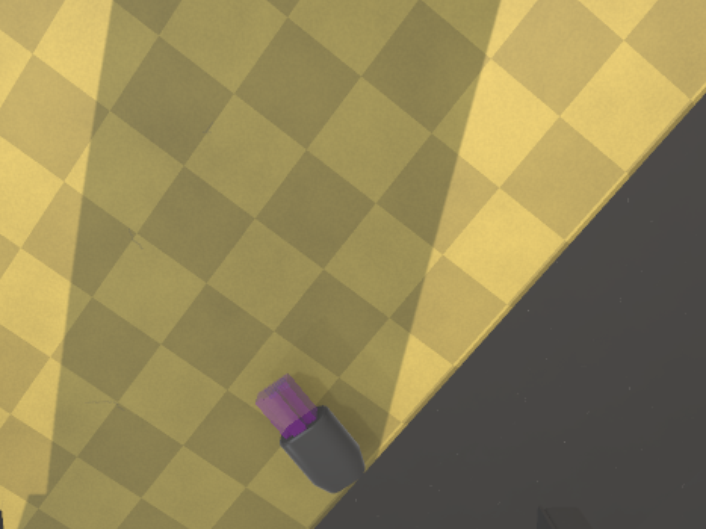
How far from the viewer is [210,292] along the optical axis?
203 millimetres

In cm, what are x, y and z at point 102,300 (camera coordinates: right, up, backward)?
(-7.5, -1.1, -20.4)

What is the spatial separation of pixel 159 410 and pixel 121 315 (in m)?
0.033

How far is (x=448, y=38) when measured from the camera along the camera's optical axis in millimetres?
184

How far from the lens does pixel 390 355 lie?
208 millimetres

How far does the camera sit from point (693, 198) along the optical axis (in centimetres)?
82.8

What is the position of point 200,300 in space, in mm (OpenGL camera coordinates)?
(-45, -11, -204)

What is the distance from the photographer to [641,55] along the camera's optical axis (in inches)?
7.31

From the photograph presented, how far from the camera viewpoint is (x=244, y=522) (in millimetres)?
224

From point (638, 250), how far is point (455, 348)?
711 millimetres

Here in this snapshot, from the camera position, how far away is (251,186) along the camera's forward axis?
19.5 cm

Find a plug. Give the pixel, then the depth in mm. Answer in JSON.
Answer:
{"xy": [312, 436], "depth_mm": 202}

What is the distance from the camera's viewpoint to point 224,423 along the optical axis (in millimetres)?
215
